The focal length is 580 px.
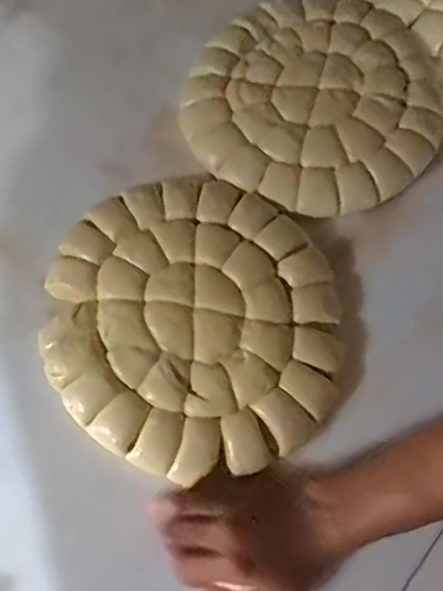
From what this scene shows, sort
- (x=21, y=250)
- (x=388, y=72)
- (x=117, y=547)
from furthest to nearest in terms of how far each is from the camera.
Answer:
1. (x=388, y=72)
2. (x=21, y=250)
3. (x=117, y=547)

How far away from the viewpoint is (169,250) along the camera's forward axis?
551mm

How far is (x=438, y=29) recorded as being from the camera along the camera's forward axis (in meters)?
0.707

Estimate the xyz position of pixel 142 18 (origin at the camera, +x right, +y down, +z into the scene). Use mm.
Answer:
(-96, -329, 686)

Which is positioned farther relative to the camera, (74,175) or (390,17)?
(390,17)

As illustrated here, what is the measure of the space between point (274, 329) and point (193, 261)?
98 mm

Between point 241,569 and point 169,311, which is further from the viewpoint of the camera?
point 169,311

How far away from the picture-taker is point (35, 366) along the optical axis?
0.531 metres

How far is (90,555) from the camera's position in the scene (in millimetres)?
489

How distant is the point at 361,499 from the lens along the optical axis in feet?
1.494

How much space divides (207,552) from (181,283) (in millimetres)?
231

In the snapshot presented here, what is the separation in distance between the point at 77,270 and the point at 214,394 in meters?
0.173

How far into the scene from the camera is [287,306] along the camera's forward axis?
548 mm

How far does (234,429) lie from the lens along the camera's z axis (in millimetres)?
502

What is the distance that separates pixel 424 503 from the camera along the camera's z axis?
1.435ft

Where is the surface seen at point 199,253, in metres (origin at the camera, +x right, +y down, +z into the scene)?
(-0.022, -0.040, 0.552)

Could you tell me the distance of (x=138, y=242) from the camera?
1.803 feet

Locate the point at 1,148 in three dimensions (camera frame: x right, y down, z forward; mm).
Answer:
(-242, -162, 611)

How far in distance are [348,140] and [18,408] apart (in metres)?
0.418

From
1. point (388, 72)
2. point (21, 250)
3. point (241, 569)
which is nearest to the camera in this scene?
point (241, 569)

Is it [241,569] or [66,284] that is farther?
[66,284]

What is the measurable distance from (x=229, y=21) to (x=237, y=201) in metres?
0.232

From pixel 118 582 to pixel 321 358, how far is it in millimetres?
264
